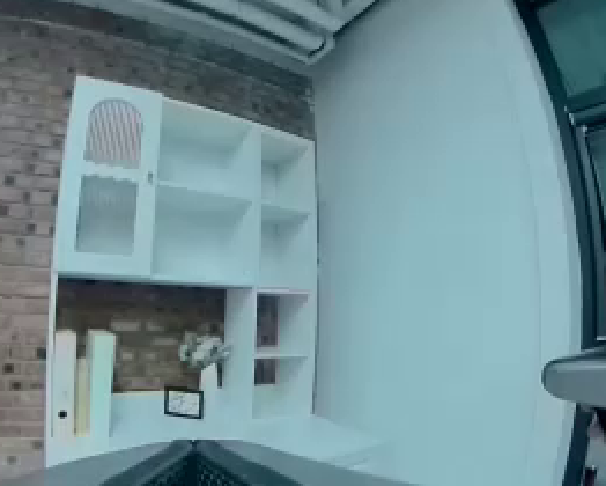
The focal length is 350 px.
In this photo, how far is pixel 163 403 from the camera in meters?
1.171

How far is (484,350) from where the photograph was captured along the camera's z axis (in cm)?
125.0

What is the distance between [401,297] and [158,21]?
5.673 feet

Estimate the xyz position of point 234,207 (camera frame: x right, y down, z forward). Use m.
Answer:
(-0.263, -0.144, 1.365)

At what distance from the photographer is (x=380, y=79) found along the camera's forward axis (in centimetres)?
173.1

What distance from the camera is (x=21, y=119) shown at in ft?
3.366

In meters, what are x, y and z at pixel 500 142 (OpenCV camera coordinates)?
(0.746, -0.371, 1.297)

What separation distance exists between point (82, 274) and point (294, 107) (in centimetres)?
152.6

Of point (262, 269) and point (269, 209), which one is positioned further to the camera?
point (262, 269)

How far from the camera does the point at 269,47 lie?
1.765 metres

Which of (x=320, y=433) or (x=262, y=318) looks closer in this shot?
(x=320, y=433)

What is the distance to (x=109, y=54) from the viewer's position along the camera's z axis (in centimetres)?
130.8

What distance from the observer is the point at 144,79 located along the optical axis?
4.596ft

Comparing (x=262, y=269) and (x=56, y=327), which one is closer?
(x=56, y=327)

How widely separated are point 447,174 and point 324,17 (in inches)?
36.11

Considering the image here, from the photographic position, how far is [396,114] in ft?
5.426

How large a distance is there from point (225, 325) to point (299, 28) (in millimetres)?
1494

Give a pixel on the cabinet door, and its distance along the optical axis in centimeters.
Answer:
[114,181], 96.2 centimeters
